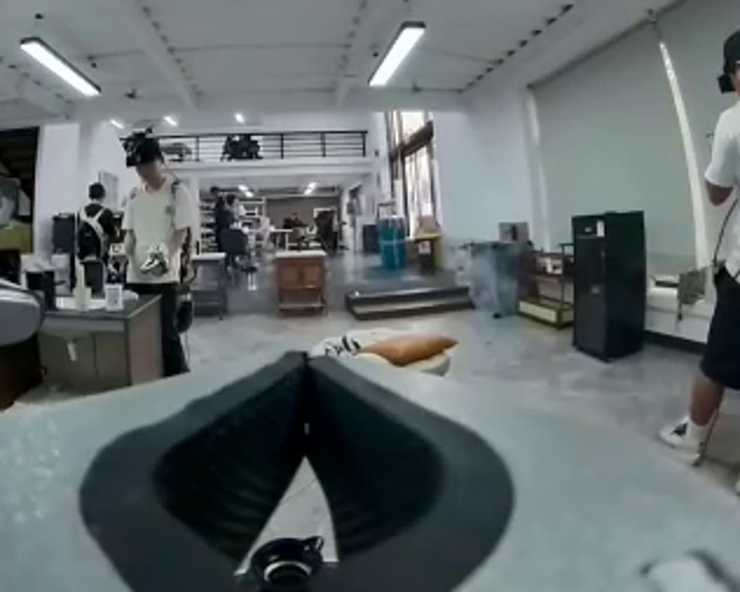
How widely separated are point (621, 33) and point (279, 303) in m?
4.42

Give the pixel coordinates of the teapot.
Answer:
(279, 590)

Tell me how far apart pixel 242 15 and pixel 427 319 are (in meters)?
3.46

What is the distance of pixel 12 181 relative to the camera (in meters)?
3.50

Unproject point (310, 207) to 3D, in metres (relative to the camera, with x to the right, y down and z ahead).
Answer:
(-0.977, -1.456, 5.736)

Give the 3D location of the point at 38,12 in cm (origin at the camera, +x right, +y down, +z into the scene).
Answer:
(-250.4, -198.1, 136.6)

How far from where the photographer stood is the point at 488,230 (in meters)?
4.65

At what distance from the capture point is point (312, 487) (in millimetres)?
1525

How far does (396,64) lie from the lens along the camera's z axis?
269.9 centimetres

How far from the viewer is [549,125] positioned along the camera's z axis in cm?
341.0

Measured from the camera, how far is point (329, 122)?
16.957 ft

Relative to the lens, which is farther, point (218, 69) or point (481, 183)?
point (481, 183)

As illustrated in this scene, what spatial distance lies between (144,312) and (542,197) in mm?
3892

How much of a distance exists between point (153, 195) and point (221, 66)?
214.0cm

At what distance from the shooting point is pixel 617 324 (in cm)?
250.7

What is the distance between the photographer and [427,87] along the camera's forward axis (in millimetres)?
4109

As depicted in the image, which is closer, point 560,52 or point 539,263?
point 560,52

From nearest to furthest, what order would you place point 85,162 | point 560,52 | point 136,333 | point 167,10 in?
1. point 136,333
2. point 167,10
3. point 560,52
4. point 85,162
